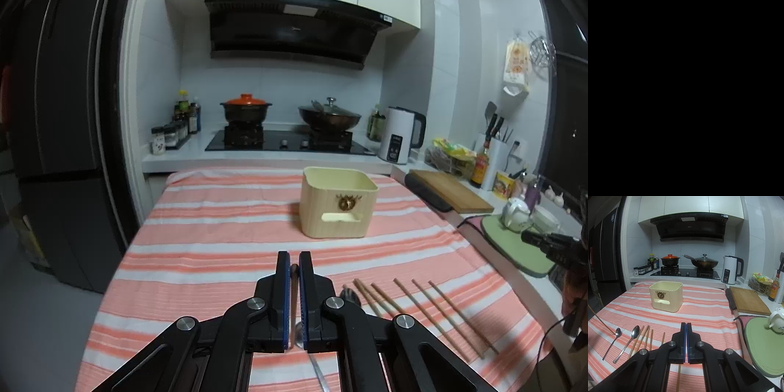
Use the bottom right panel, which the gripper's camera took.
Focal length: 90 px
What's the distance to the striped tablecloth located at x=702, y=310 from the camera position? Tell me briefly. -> Depth: 491 millimetres.
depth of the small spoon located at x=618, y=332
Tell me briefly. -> Approximately 301 millimetres.
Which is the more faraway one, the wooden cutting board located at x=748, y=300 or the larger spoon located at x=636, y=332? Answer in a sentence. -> That would be the wooden cutting board.
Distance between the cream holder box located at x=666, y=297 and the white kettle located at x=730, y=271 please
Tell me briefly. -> 569 millimetres or so.
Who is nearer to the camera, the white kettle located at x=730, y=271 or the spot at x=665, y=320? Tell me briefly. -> The spot at x=665, y=320, it seems.
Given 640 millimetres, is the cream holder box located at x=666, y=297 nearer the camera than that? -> Yep
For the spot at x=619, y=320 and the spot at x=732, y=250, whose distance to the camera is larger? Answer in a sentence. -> The farther one is the spot at x=732, y=250.
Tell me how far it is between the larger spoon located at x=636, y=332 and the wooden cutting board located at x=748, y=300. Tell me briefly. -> Somewhere around 599 millimetres.
